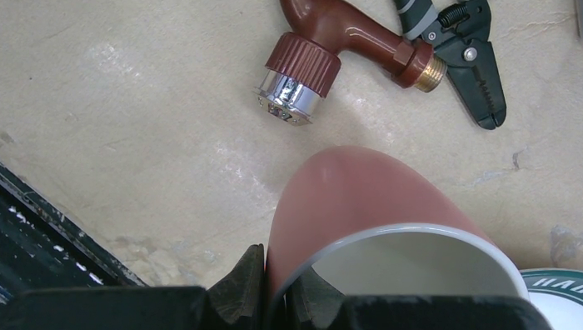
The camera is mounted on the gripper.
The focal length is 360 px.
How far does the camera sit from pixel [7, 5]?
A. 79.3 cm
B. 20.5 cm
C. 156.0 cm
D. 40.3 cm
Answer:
B.
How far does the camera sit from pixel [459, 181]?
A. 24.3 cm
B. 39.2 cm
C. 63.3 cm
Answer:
A.
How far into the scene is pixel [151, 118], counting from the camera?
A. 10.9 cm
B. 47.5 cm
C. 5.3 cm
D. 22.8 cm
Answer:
D.
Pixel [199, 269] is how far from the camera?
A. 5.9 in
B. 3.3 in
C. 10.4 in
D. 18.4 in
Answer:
C.
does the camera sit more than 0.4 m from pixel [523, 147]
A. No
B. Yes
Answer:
A.
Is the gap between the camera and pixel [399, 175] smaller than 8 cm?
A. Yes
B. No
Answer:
B.
